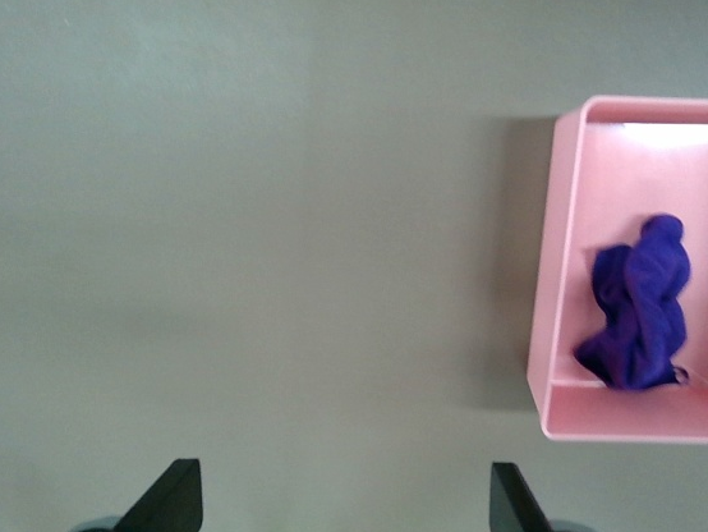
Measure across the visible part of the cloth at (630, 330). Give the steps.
Real size ≈ 15.1 cm
Edge pixels: (627, 389), (636, 244)
Size in the image = sqrt((636 - 627)^2 + (389 - 244)^2) = 145 px
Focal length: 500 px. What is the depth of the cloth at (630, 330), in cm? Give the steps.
Distance = focal length * real size / size in the image = 500 * 15.1 / 145 = 52.1 cm
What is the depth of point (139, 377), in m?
0.60
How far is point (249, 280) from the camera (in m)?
0.56
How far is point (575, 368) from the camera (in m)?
0.58
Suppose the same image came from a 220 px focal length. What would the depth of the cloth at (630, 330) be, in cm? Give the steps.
Distance = focal length * real size / size in the image = 220 * 15.1 / 145 = 22.9 cm
